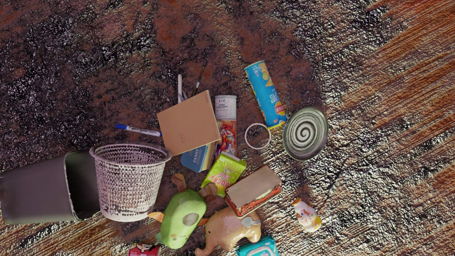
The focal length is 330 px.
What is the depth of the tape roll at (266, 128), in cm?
106.3
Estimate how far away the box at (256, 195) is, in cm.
99.4
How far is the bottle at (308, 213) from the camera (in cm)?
104.3
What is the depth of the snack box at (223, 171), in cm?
100.3
